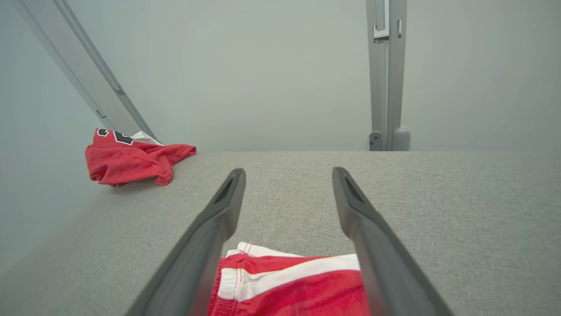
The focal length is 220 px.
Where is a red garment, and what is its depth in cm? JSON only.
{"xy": [125, 160], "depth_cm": 40.6}
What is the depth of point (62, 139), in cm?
73.6
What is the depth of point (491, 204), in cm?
22.1
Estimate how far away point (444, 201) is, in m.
0.238
